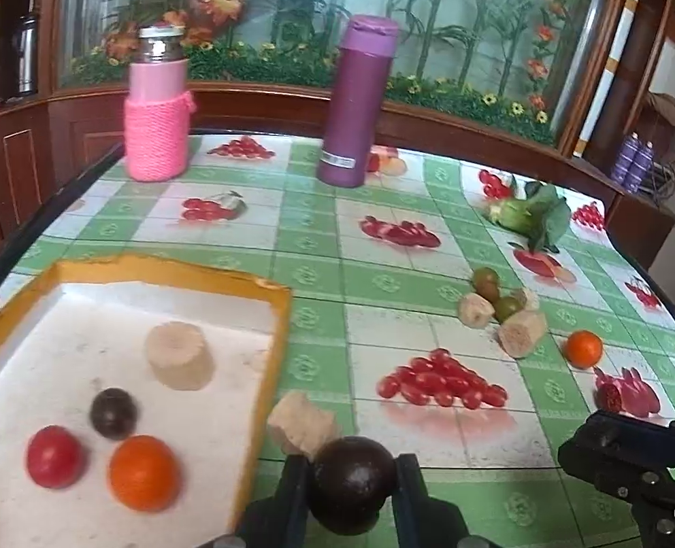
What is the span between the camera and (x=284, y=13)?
3.691ft

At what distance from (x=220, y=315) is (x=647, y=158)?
1614 millimetres

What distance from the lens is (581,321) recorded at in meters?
0.38

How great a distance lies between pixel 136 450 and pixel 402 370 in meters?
0.18

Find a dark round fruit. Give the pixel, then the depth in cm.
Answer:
[353,485], 10.0 cm

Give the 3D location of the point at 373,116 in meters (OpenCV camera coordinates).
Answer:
(0.041, -0.194, 0.483)

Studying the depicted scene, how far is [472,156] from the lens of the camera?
1.33 metres

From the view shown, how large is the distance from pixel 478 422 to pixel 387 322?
0.10 m

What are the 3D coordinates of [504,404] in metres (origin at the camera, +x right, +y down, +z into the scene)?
(0.115, 0.086, 0.260)

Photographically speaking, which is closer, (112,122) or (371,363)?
(371,363)

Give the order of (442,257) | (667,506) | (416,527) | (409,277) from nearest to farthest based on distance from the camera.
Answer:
(416,527), (667,506), (409,277), (442,257)

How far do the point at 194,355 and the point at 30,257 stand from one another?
0.23 metres

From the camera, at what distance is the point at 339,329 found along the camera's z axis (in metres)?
0.29

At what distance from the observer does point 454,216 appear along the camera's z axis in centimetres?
51.8

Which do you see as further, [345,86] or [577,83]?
[577,83]

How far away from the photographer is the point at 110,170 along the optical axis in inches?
18.69

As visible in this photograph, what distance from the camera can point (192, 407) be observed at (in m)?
0.21

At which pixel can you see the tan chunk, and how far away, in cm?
(302, 423), 11.2 cm

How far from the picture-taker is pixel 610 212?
51.66 inches
